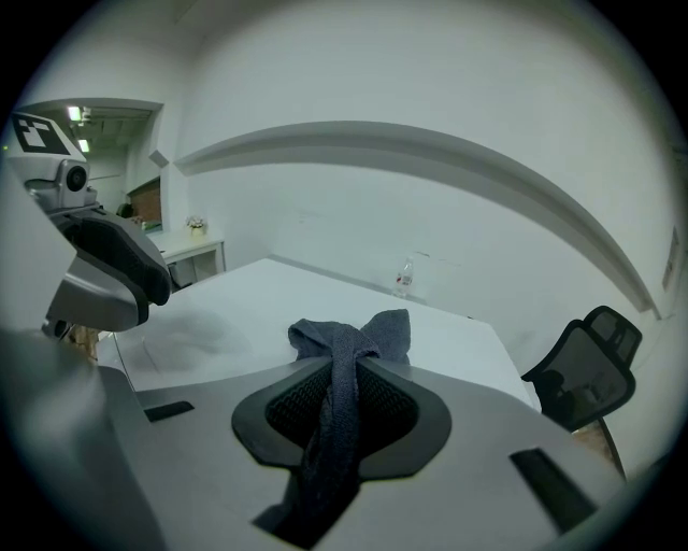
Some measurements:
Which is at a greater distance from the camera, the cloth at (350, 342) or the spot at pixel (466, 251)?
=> The spot at pixel (466, 251) lies farther out.
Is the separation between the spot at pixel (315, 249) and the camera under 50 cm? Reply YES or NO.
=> NO
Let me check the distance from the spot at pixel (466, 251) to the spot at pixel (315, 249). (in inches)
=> 31.1 in or so.
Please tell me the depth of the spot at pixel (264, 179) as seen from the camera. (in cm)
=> 87.1 cm from the camera.
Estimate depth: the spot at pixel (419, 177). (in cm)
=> Close to 63.3 cm.
